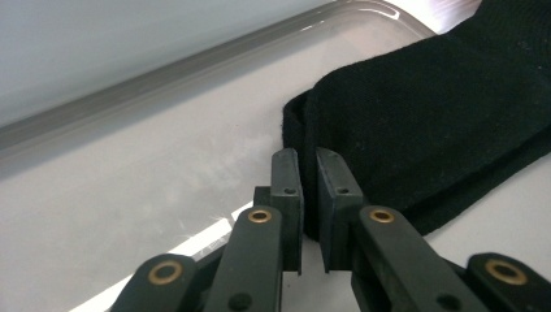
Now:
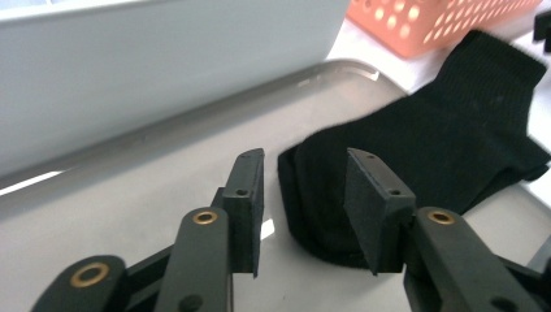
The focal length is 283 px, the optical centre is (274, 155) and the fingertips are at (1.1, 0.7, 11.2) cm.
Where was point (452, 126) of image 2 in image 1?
[495, 69]
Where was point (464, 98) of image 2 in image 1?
[511, 36]
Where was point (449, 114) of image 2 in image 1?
[492, 56]
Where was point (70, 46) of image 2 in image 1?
out of view
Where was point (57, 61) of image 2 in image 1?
out of view
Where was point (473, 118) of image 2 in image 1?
[523, 61]
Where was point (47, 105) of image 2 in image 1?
out of view
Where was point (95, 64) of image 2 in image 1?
out of view
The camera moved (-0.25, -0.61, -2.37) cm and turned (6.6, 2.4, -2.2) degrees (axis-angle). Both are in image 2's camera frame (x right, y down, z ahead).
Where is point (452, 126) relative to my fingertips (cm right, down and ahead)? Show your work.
In image 1: (495, 69)
Lens distortion: small
Without the rotation = (495, 69) rotated by (-6.6, -2.4, 2.2) degrees = (474, 113)
Parallax in x = 474 − 452 = 22 px
Pixels from centre = 474 − 274 = 200 px
Depth = (focal length × move right − pixels from centre × move ahead) ÷ parallax = (283 × (-0.25) − 200 × (-2.37)) ÷ 22 = (-70.75 − (-474)) ÷ 22 = 403.25 ÷ 22 = 18.3 cm
Right of the camera ≈ 11.7 cm
Down from the camera ≈ -1.9 cm
Offset = (right, down, depth) − fingertips = (11.7, -1.9, 18.3) − (1.1, 0.7, 11.2) = (10.6, -2.6, 7.1) cm
Between the fingers? no
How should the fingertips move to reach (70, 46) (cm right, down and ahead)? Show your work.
In image 1: out of view, so can't triangulate
Depth by eye ≈ 10.8 cm
Right of the camera = (x − centre x) × depth ÷ focal length = (70 − 274) × 10.8 ÷ 283 = -7.8 cm
Down from the camera = (y − centre y) × depth ÷ focal length = (46 − 155) × 10.8 ÷ 283 = -4.2 cm
Offset = (right, down, depth) − fingertips = (-7.8, -4.2, 10.8) − (1.1, 0.7, 11.2) = (-8.9, -4.9, -0.4) cm
Between the fingers? no
